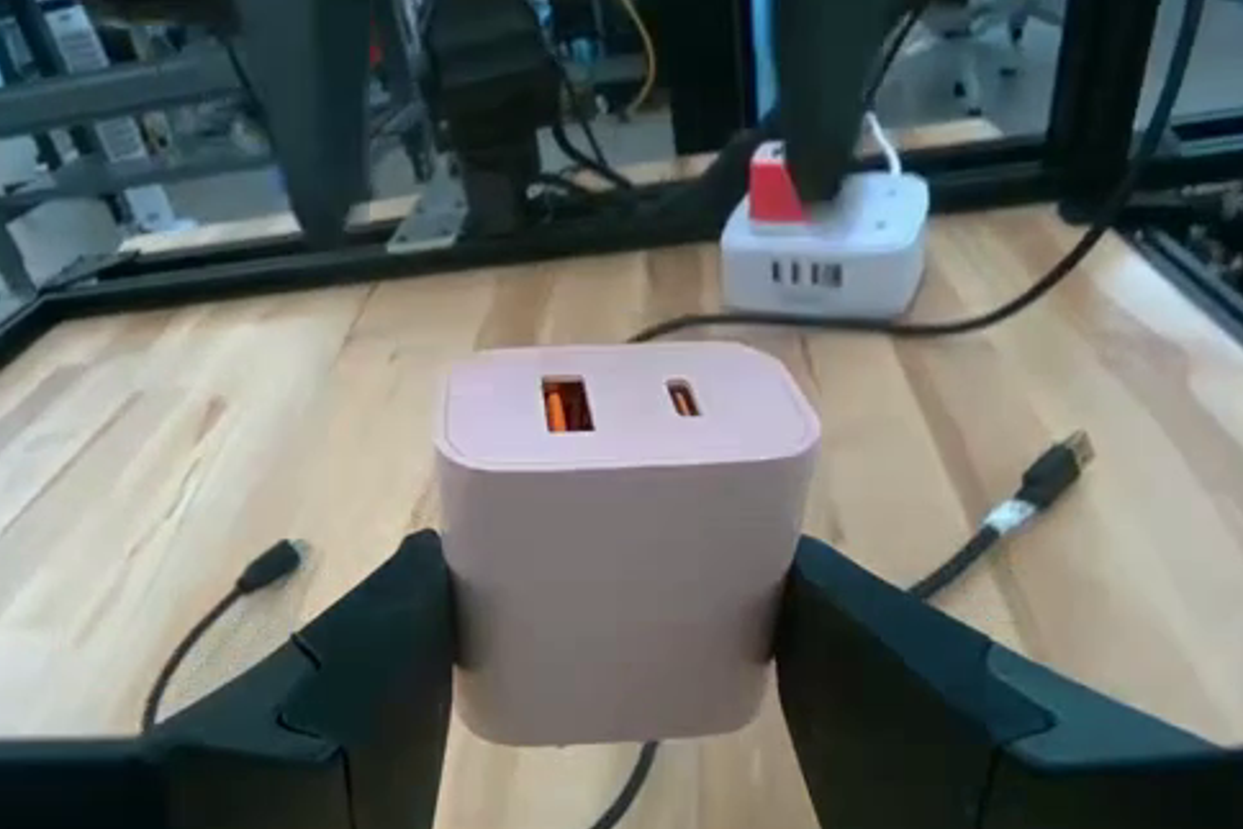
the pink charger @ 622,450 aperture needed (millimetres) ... 39
